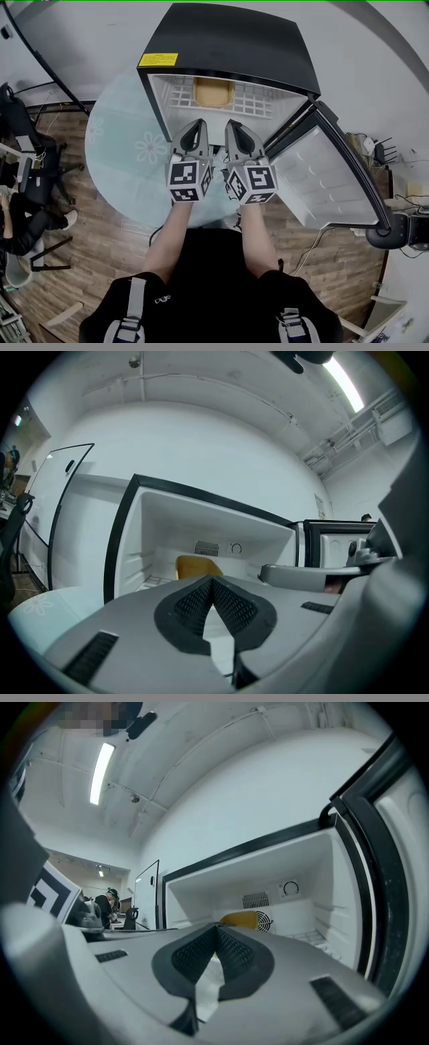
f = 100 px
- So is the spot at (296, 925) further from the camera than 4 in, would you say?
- Yes.
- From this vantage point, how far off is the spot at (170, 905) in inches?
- Roughly 10.3 in.
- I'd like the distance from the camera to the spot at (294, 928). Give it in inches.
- I'd estimate 9.1 in.
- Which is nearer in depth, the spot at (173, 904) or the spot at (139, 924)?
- The spot at (173, 904) is closest.
